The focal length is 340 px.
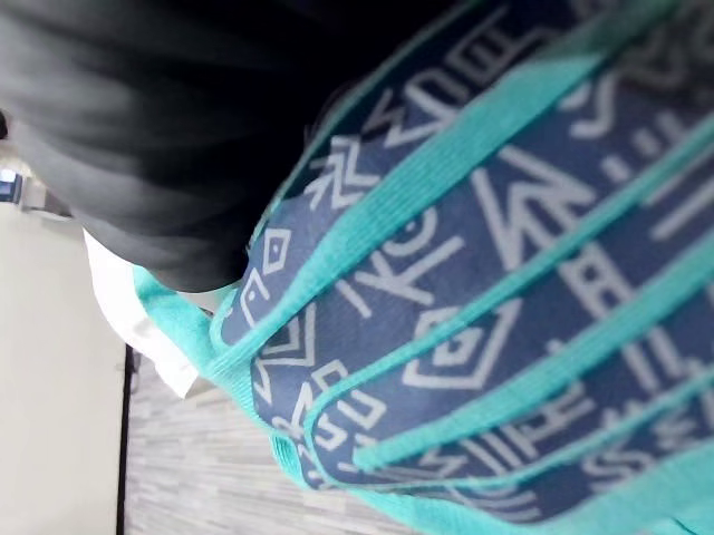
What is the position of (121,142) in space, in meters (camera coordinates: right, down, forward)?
(-0.032, -0.019, 0.047)

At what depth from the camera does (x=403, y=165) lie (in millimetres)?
51

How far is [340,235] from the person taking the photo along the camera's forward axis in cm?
5.5

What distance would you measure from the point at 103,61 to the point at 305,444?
0.235 ft

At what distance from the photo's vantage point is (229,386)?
75mm

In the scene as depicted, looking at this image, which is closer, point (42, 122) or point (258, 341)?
point (42, 122)

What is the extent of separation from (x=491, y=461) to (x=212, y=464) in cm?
167.5

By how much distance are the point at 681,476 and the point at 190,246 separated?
3.55 inches

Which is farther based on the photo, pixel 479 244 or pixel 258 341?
pixel 258 341

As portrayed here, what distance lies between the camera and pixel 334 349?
6.1 cm

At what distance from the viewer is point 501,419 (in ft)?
0.172

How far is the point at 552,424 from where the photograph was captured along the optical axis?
51 millimetres

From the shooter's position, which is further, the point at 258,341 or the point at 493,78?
the point at 258,341

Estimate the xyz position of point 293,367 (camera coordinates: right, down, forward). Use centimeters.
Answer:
(-1.1, 1.7, 6.7)

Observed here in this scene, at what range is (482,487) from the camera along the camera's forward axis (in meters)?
0.061

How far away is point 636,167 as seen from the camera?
0.041 meters

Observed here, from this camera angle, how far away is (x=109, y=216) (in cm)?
5.7

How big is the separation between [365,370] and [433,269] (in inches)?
0.86

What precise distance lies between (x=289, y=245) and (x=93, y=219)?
1.44 inches

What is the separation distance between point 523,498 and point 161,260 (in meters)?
0.081

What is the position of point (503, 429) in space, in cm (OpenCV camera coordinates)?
(2.5, 2.4, 5.3)
